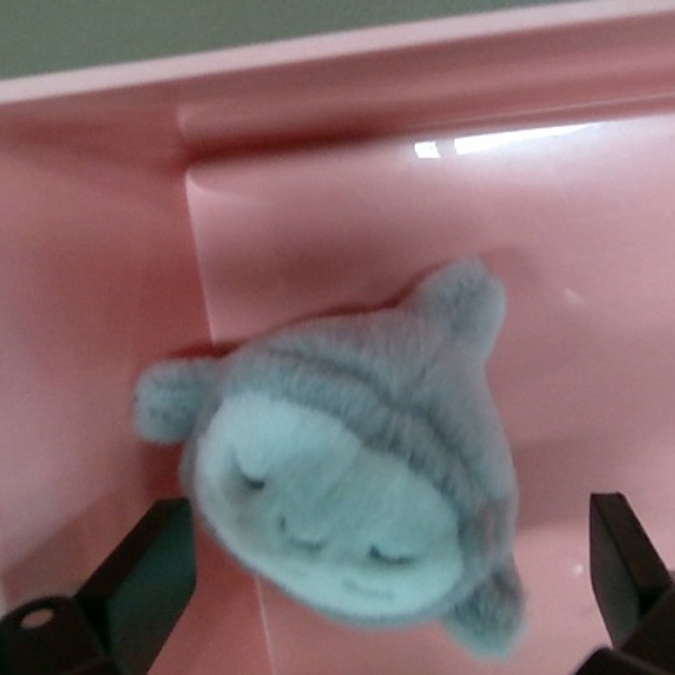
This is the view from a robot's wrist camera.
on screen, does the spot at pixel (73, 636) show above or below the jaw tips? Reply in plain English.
In the photo, the spot at pixel (73, 636) is below the jaw tips.
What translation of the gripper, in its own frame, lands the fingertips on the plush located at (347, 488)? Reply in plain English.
0.3 in left, 0.5 in up and 0.7 in back.
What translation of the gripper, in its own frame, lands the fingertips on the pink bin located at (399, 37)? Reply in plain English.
0.2 in right, 4.0 in up and 1.7 in back.
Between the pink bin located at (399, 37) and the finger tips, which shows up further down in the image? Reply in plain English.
The finger tips are further down in the image.
